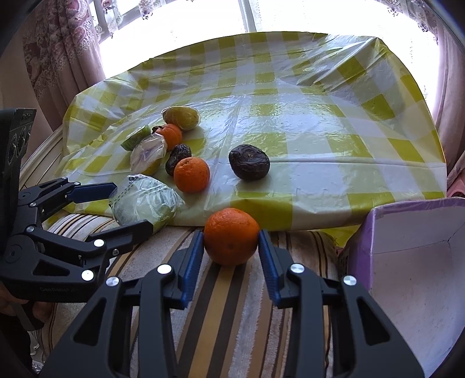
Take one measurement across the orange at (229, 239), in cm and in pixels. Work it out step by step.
Real size: about 4.0 cm
Edges: (223, 265), (237, 209)
Size in the image = sqrt((237 - 223)^2 + (265 - 209)^2) = 58 px
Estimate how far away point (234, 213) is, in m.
0.119
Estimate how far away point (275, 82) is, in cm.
40.1
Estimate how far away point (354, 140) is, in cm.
19.5
